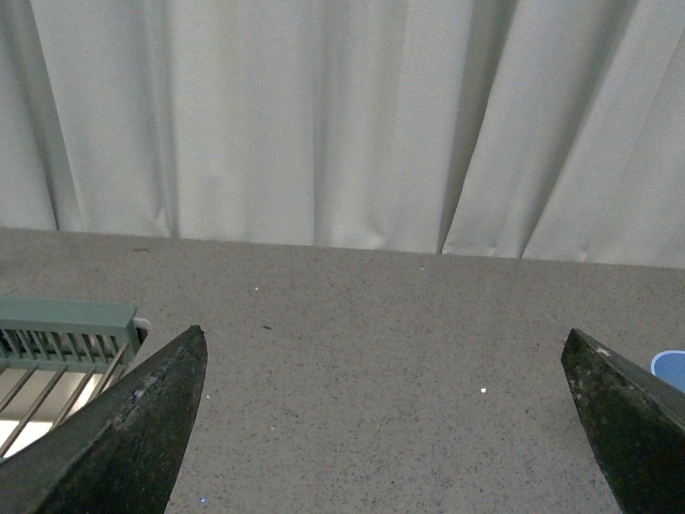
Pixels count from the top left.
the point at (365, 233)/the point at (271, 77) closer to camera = The point at (271, 77).
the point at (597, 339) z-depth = 51.8 cm.
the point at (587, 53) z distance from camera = 50.4 cm.
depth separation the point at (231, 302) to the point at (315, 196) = 8.4 cm.
